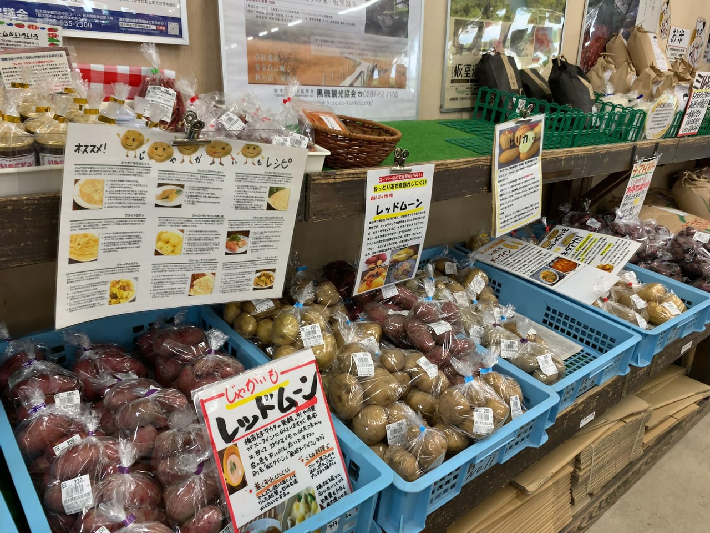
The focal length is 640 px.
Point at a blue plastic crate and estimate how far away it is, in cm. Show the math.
Position in the image: (573, 325)
Edge pixels: (458, 244), (621, 375)
Size in pixels = √((621 − 458)² + (375 − 244)²) = 209 px
True size ≈ 51.9 cm
Distance = focal length × true size / size in pixels = 640 × 51.9 / 209 = 158.9 cm
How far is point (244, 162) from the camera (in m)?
1.057
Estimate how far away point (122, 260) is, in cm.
102.6
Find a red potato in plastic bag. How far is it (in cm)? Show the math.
Position in the image: (208, 366)
Edge pixels: (179, 390), (227, 337)
Size in pixels = √((227 − 179)² + (390 − 337)²) = 72 px
True size ≈ 13.0 cm
Distance = focal length × true size / size in pixels = 640 × 13.0 / 72 = 115.6 cm
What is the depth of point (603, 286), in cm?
167.2
